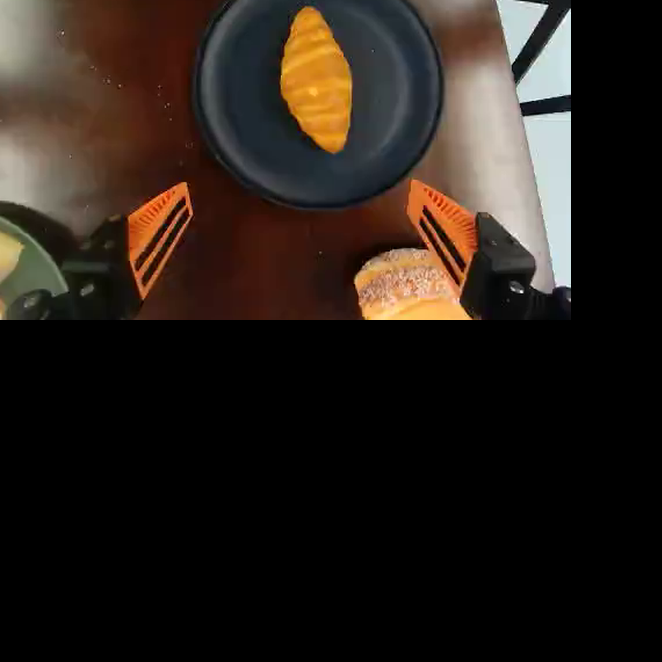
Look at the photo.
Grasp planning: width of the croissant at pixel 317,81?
6.8 centimetres
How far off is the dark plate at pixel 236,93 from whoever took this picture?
28.9 centimetres
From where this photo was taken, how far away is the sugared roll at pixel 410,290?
23.8 centimetres
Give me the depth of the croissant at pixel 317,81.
25.1 centimetres
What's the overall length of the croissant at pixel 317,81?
13.2 centimetres
